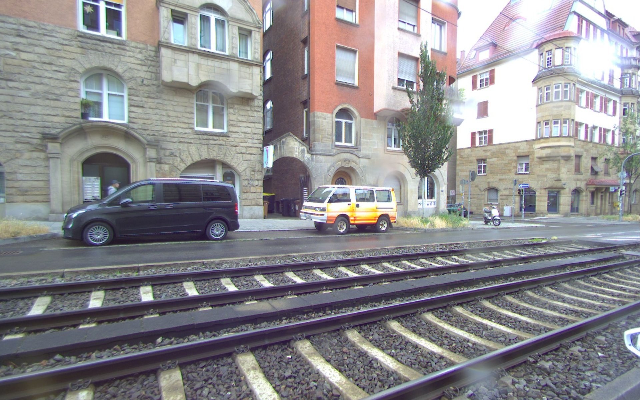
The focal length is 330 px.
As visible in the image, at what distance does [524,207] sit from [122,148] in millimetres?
36505

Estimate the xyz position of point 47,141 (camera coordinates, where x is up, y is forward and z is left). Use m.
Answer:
(2.11, 11.86, 9.94)

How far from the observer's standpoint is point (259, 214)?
644 inches

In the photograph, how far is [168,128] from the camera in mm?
14108

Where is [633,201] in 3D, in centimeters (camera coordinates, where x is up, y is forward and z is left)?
(12, 4246, -4027)

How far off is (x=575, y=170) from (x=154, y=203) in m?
39.1

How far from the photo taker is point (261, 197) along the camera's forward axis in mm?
18220

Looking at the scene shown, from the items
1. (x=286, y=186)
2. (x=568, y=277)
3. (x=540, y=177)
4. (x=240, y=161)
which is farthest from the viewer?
(x=540, y=177)

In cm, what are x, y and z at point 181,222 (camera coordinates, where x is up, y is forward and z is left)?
(-59, 1006, 433)

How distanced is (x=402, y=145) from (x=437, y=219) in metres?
4.10

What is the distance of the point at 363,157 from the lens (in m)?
19.6

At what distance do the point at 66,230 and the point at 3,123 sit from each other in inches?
239

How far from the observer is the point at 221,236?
1096 cm

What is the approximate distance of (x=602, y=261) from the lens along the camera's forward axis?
8.10m

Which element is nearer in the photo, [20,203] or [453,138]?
[20,203]

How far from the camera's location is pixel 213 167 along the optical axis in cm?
1556

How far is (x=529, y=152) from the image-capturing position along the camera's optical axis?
111ft

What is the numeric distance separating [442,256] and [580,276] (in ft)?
9.73

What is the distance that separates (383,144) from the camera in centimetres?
2028

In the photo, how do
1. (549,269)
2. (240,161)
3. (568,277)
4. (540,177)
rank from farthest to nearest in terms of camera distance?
(540,177), (240,161), (549,269), (568,277)

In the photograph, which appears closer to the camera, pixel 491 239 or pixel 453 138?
pixel 491 239

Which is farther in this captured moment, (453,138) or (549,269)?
(453,138)

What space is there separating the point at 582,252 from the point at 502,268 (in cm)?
453
